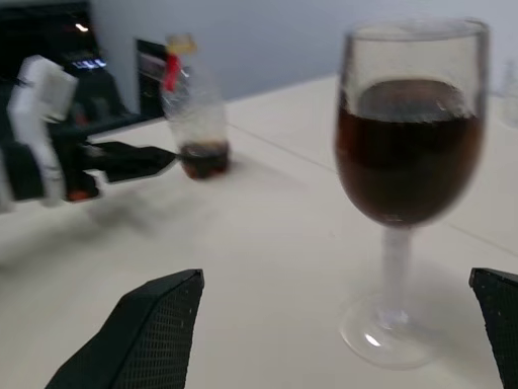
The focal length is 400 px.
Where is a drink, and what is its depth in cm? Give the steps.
Pixel: (409, 146)
Endpoints: (337, 152), (478, 152)
Size in the image = 478 - 337 = 141 px
Physical size ≈ 6.0 cm
Distance = focal length · physical size / size in the image = 400 · 6.0 / 141 = 17.0 cm
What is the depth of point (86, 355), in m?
0.063
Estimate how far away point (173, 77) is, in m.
0.408
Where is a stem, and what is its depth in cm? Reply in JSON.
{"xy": [394, 316], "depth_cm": 26.2}
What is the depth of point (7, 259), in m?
0.356
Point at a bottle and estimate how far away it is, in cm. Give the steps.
Pixel: (193, 103)
Endpoints: (170, 36), (215, 173)
Size in the image = √((215 - 170)² + (173 - 36)²) = 144 px
Physical size ≈ 14.9 cm
Distance = focal length · physical size / size in the image = 400 · 14.9 / 144 = 41.4 cm
